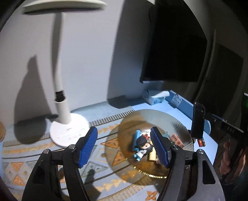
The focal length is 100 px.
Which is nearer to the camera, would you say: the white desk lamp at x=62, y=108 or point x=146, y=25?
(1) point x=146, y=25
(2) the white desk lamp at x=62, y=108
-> 2
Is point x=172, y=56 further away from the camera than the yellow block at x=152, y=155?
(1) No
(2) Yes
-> 2
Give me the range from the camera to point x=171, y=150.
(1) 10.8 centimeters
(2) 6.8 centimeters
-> 2
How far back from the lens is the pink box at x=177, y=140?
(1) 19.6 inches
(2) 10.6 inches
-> 2
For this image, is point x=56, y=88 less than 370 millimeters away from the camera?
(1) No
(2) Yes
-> 2
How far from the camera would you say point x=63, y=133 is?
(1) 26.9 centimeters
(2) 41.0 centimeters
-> 1
